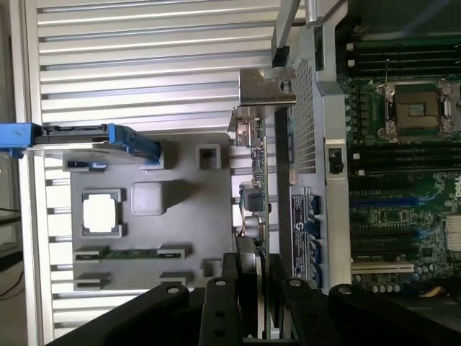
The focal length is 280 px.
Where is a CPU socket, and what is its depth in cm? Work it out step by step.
Position in the image: (421, 111)
Edge pixels: (417, 80), (420, 139)
Span in the image = √((420 − 417)² + (139 − 80)²) = 59 px
Actual span ≈ 7.4 cm
Depth = focal length × actual span / span in the image = 280 × 7.4 / 59 = 35.1 cm
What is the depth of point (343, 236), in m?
0.21
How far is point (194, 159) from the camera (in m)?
0.38
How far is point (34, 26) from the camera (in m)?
0.40
